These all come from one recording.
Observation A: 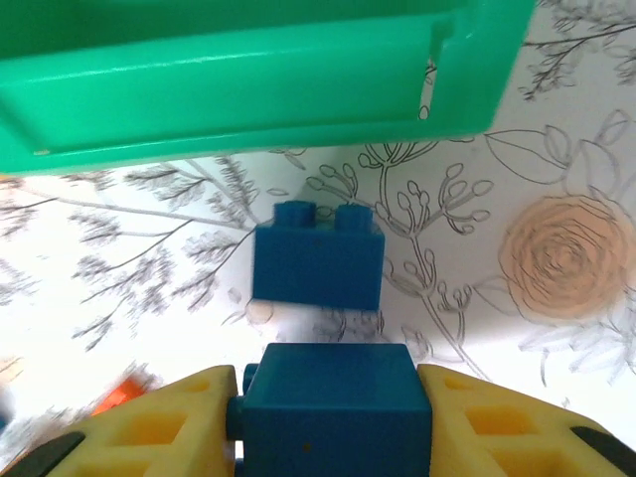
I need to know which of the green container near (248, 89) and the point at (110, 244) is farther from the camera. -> the point at (110, 244)
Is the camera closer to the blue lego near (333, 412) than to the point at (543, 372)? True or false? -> true
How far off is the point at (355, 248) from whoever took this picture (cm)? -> 9.1 centimeters
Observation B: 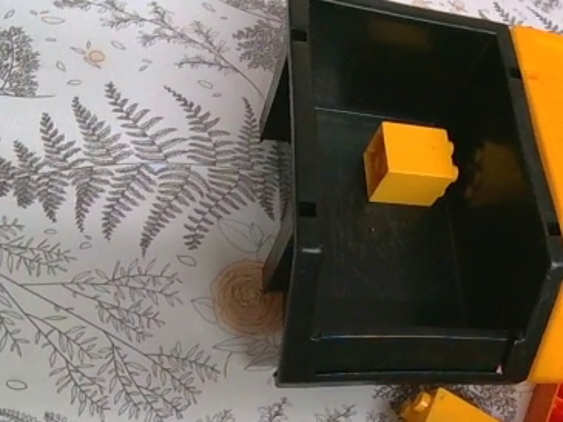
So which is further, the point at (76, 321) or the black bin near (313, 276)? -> the point at (76, 321)
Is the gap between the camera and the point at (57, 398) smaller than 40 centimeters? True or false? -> true
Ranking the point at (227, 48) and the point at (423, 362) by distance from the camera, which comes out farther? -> the point at (227, 48)
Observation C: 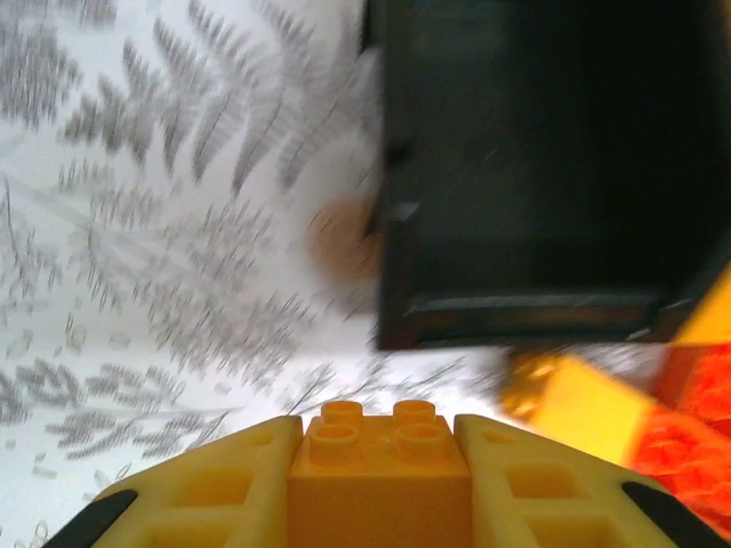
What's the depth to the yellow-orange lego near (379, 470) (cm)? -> 7.5 centimeters
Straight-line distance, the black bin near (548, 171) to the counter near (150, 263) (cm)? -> 18.6 centimeters
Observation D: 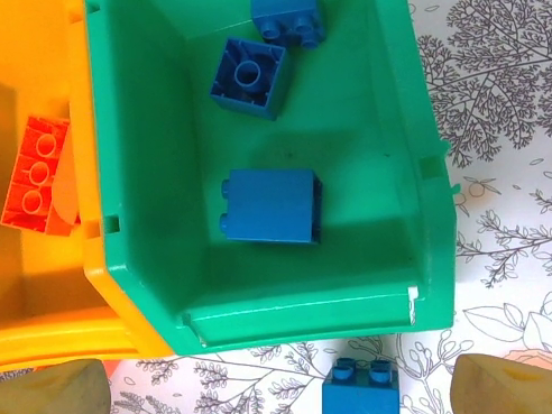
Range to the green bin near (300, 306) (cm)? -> 17.4 centimeters
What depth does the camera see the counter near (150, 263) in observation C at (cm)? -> 19.1 centimeters
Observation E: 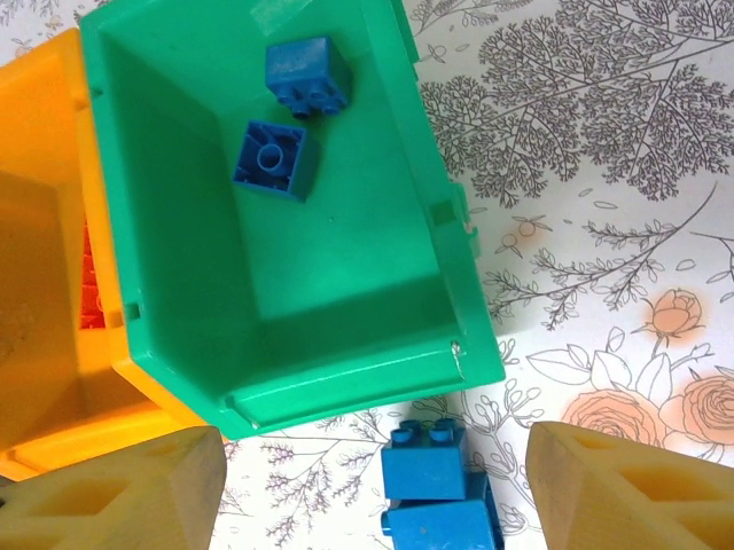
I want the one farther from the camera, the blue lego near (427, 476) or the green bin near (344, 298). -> the green bin
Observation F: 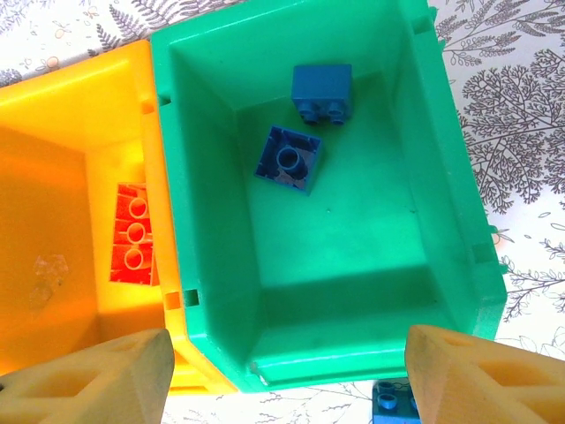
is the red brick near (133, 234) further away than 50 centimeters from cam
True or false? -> false
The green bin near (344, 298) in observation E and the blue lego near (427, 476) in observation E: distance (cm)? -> 8.7 centimeters
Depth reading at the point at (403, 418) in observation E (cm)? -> 20.6 centimeters
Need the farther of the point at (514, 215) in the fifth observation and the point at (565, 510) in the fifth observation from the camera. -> the point at (514, 215) in the fifth observation
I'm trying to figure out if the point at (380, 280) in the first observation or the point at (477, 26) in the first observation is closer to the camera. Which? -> the point at (477, 26) in the first observation
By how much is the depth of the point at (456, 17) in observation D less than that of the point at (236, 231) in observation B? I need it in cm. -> 9.5 centimeters
